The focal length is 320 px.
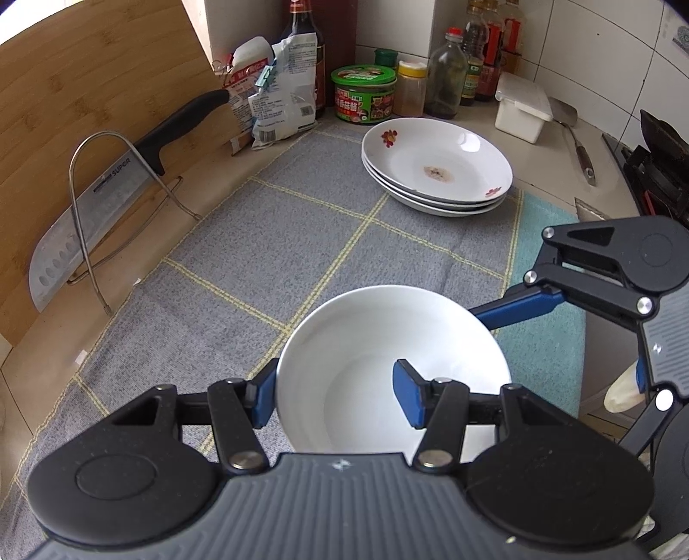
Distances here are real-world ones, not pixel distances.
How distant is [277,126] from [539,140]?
491 millimetres

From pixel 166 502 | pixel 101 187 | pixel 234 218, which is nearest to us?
pixel 166 502

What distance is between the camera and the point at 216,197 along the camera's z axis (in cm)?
35.2

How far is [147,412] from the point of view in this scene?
0.255 feet

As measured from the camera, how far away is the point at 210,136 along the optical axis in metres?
0.317

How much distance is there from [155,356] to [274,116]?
33.6 centimetres

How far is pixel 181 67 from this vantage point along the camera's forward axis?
259 millimetres

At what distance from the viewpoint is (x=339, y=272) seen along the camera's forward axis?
288 mm

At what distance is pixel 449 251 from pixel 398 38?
1.388 ft

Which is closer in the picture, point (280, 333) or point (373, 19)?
point (280, 333)

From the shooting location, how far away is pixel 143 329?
0.811ft

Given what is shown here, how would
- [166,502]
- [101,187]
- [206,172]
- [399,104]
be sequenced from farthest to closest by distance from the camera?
[399,104] → [206,172] → [101,187] → [166,502]

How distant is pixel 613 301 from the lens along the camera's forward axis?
0.095m

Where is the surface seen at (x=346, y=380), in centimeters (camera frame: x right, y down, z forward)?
(0.3, 4.8, 16.3)

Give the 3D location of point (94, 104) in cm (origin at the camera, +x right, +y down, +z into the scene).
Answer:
(-23.2, -17.4, 19.5)

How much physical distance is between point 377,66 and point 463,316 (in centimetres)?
48.2

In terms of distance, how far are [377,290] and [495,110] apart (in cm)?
63.6

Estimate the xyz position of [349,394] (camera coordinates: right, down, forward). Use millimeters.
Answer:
(4, 54, 160)

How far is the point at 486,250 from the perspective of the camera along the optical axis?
31.0cm

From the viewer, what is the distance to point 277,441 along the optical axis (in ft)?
0.664

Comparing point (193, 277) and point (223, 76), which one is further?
point (223, 76)

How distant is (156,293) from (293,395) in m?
0.208
